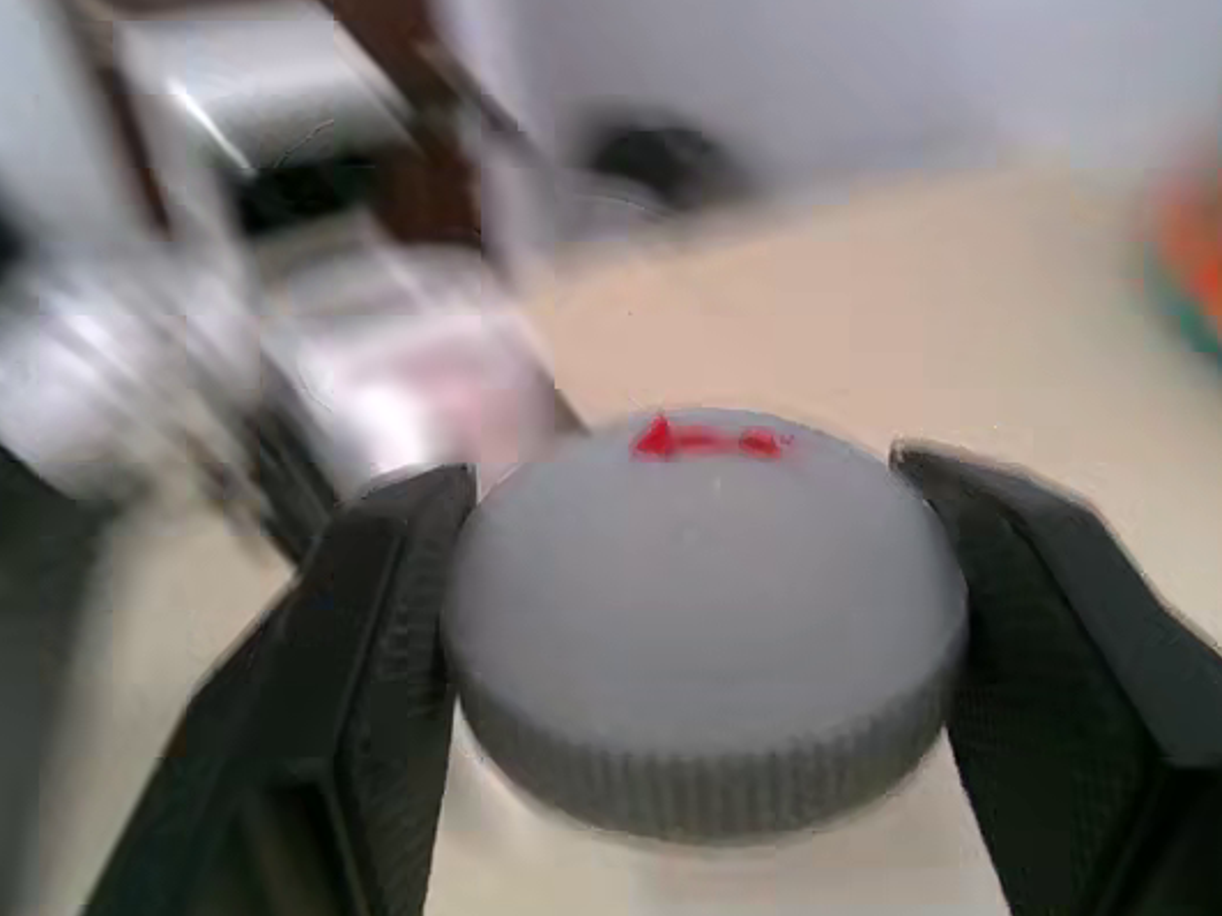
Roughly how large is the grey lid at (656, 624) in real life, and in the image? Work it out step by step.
True span: about 4.5 cm
Opposite edges: (445, 624), (963, 624)
Span in the image = 963 - 445 = 518 px
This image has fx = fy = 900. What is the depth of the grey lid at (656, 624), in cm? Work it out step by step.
Distance = focal length * true span / span in the image = 900 * 4.5 / 518 = 7.8 cm
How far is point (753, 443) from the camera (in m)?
0.098
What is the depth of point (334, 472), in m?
0.165
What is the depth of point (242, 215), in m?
0.194
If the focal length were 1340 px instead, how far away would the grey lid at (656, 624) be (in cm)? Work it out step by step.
Distance = focal length * true span / span in the image = 1340 * 4.5 / 518 = 11.6 cm
